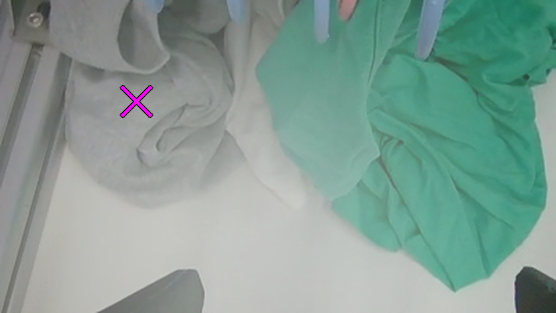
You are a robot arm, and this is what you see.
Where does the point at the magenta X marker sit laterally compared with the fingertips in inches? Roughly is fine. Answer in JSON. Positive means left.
{"left_in": 6}
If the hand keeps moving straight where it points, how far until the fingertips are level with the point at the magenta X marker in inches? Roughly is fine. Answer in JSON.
{"value_in": 8}
